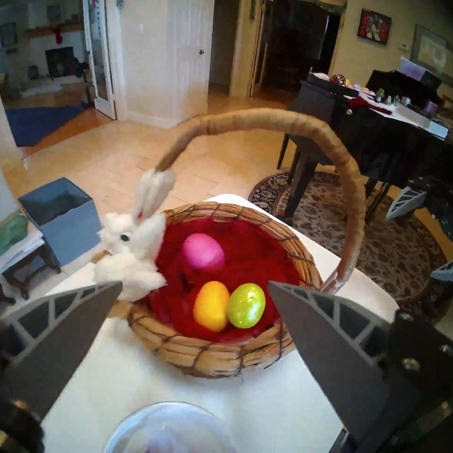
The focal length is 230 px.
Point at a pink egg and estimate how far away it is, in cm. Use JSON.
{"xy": [203, 256], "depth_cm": 25.6}
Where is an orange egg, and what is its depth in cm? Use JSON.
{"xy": [211, 306], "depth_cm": 22.4}
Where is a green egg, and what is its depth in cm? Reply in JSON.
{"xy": [246, 305], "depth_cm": 20.5}
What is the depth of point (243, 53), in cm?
385.5
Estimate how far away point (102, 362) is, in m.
0.278
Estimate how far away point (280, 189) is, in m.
1.975
